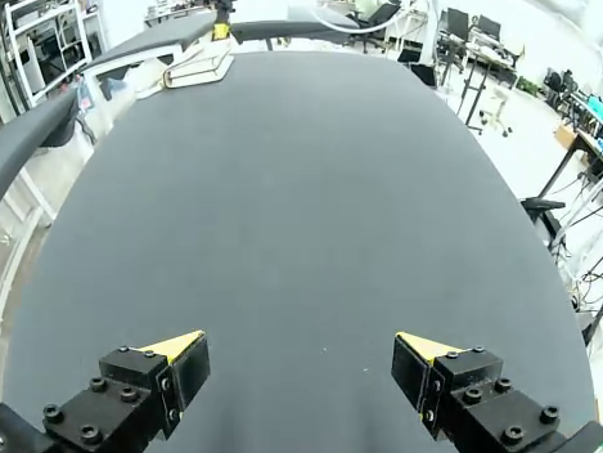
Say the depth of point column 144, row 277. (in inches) 9.1
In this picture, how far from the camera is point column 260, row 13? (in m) 1.185
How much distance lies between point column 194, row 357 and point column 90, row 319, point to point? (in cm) 20.1
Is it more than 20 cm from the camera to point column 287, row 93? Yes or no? yes
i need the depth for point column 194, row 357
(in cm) 9.1
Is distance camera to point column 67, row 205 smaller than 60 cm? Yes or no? yes
